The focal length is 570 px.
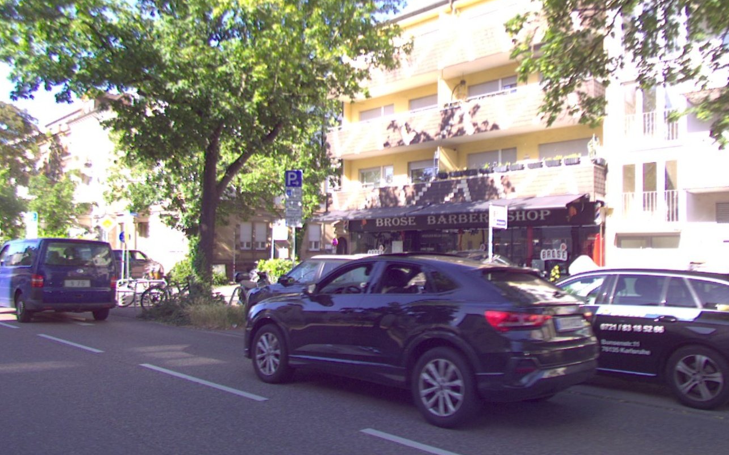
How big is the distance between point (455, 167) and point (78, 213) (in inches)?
1350

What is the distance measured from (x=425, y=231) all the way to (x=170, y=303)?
13.0 meters

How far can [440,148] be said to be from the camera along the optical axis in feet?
78.7

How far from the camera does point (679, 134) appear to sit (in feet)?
68.3

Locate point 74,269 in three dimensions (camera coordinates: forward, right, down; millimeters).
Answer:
(13199, -6351, 900)

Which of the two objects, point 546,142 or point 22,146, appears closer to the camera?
point 546,142

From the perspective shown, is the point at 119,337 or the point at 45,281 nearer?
the point at 119,337

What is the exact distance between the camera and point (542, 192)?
18684mm

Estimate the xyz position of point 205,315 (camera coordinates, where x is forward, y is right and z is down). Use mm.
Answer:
(13139, -3545, 1922)

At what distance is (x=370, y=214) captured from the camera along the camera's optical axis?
75.2ft

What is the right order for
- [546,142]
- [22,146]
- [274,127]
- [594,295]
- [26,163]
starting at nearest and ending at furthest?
[594,295]
[274,127]
[546,142]
[26,163]
[22,146]

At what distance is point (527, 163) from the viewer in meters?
20.3

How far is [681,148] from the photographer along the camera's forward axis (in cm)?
1691

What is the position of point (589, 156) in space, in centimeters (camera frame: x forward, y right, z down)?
(1915, 785, -242)

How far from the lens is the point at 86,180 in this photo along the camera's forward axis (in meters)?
50.5

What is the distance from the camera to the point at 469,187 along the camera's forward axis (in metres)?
21.0

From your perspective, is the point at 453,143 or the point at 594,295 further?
the point at 453,143

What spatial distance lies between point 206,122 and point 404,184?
41.2 feet

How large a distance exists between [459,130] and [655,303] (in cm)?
1599

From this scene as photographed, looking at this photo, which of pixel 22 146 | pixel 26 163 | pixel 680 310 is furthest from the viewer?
pixel 22 146

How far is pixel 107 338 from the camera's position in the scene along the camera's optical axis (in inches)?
428

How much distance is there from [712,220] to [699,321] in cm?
1269

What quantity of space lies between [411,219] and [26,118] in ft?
159
